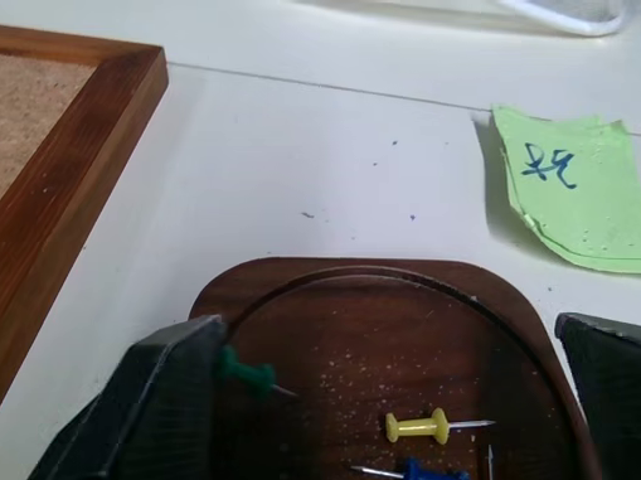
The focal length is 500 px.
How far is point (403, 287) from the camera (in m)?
0.159
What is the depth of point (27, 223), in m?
0.146
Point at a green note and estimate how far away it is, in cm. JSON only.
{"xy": [576, 192], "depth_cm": 20.4}
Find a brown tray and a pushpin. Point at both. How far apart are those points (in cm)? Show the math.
Brown tray: pixel (372, 339), depth ≈ 14.8 cm
Pushpin: pixel (436, 425), depth ≈ 13.3 cm
Gap across the image ≈ 2.7 cm
Depth gap = 14.8 - 13.3 = 1.5 cm
Total distance = sqrt(gap across the image^2 + depth gap^2) = sqrt(2.7^2 + 1.5^2) = 3.1 cm
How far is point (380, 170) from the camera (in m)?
0.207
